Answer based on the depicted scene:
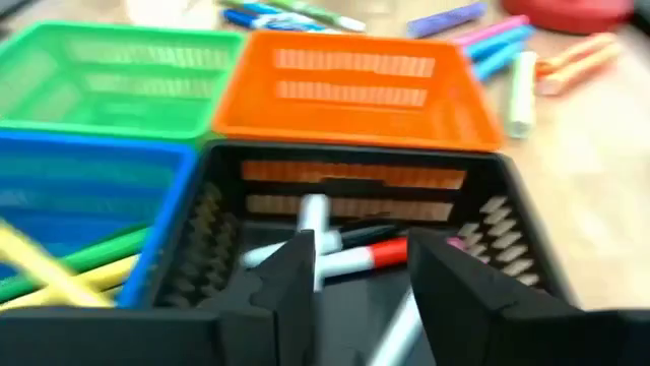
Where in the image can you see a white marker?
[319,232]

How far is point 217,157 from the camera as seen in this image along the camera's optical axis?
16.5 cm

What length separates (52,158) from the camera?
164 mm

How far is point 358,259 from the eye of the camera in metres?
0.172

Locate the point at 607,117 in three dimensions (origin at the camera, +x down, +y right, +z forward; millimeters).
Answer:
(-57, 239, 279)

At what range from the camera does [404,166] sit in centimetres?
16.9

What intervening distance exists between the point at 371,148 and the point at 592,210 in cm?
16.5

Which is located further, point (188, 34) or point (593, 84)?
point (593, 84)

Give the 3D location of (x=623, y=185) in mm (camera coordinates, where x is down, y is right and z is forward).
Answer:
(1, 208, 231)

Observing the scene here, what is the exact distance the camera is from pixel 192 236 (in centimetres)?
14.3

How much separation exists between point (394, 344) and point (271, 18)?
0.330 meters

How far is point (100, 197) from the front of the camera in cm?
18.0

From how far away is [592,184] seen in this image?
231 mm

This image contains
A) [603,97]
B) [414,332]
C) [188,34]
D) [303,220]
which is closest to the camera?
[414,332]

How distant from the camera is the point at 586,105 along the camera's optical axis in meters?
0.290

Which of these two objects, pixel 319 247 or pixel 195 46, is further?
pixel 195 46

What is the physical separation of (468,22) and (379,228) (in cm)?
32.1

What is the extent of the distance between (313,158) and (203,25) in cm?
27.8
